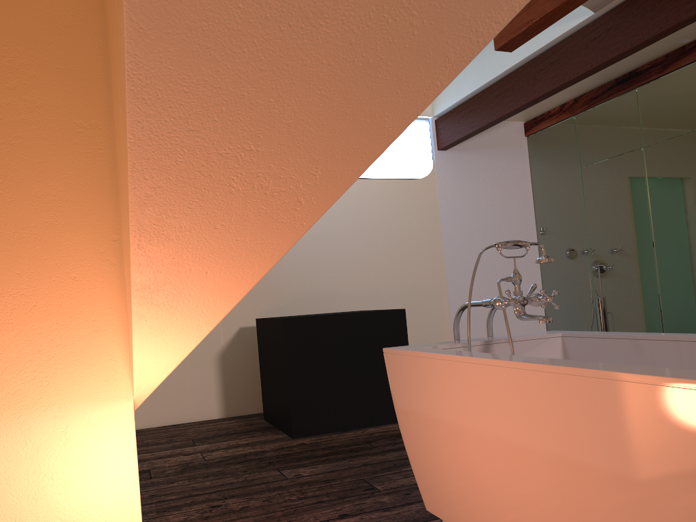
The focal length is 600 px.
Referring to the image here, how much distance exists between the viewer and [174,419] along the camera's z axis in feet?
15.2

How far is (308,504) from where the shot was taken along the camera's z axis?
2553mm

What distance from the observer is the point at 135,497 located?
171 cm

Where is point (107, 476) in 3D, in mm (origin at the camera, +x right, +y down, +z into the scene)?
(-672, 536, 1684)

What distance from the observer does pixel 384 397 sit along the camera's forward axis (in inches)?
160

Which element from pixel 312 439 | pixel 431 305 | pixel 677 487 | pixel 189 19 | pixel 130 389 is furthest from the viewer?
pixel 431 305

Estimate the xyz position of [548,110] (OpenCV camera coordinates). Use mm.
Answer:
(1908, -1659, 5720)

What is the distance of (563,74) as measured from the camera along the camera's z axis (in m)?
4.07

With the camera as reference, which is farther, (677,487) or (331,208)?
(331,208)

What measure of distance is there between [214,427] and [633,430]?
366 cm

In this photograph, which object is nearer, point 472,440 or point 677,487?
point 677,487

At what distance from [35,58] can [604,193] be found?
459cm

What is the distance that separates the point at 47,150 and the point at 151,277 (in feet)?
2.38

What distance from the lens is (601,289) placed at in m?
5.21

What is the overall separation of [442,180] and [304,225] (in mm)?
4612

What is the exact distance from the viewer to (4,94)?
5.43 ft

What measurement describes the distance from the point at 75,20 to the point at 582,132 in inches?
182

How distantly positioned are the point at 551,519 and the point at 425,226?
4.21m

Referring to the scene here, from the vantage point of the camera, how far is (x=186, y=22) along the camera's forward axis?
0.78 meters

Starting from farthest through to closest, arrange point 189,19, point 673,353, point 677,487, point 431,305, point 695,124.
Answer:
point 431,305 → point 695,124 → point 673,353 → point 677,487 → point 189,19

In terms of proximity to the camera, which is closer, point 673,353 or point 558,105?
point 673,353

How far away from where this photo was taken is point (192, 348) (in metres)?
1.53

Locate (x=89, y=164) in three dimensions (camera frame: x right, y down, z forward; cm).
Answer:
(-74, -34, 171)
